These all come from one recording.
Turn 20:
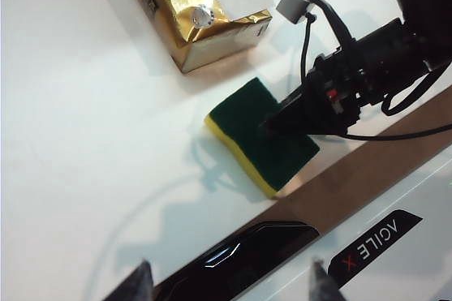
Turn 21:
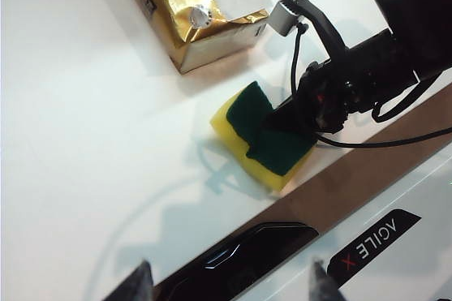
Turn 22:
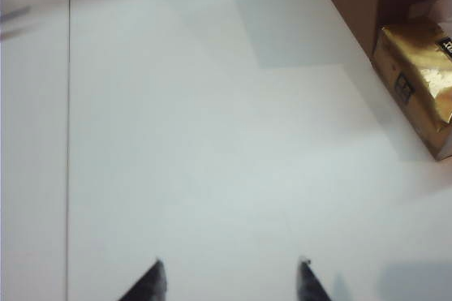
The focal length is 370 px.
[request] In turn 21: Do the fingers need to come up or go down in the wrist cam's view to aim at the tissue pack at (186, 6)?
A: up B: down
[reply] A: up
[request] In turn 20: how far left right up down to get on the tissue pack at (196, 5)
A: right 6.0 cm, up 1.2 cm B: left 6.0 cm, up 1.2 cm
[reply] B: left 6.0 cm, up 1.2 cm
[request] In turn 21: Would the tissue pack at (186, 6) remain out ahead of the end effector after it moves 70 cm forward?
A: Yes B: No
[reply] B: No
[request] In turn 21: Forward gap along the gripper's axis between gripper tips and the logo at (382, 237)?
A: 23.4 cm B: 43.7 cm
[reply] A: 23.4 cm
